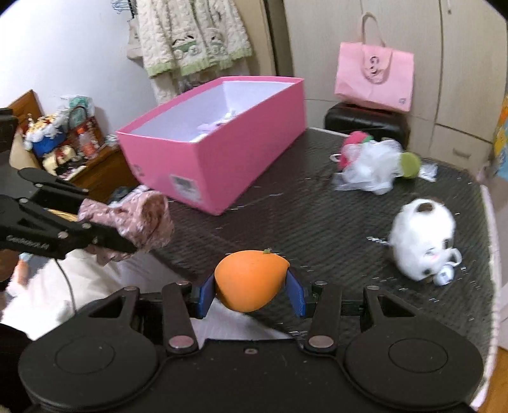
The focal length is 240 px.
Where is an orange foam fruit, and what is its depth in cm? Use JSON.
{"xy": [249, 280], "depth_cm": 12.1}
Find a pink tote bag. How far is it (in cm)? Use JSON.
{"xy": [375, 78], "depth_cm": 69.8}
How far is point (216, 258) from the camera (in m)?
0.258
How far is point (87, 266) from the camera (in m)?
0.633
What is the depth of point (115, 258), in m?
0.173
